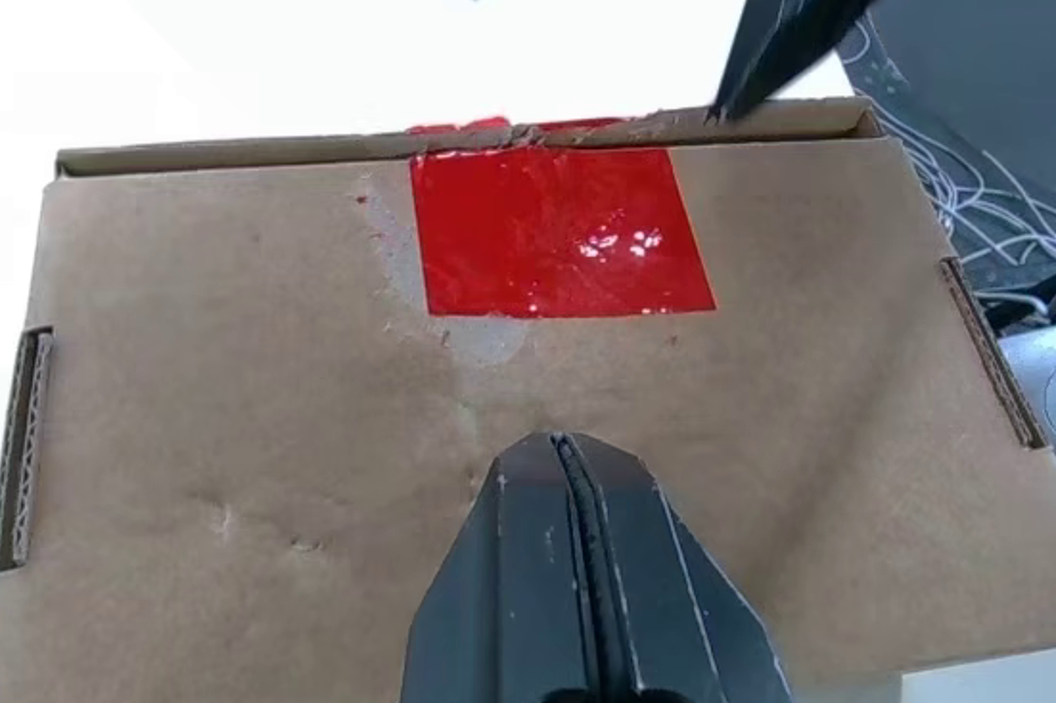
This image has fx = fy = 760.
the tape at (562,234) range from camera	11 centimeters.
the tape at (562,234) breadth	4 centimeters.
